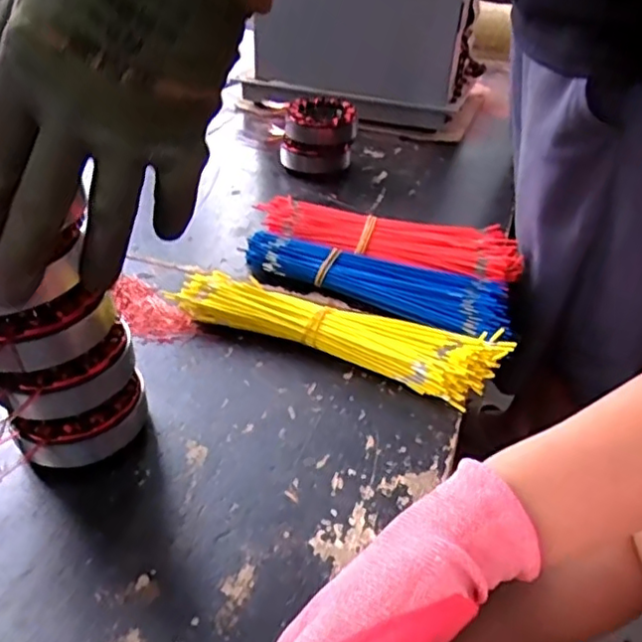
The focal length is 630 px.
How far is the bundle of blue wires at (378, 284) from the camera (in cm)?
58.3
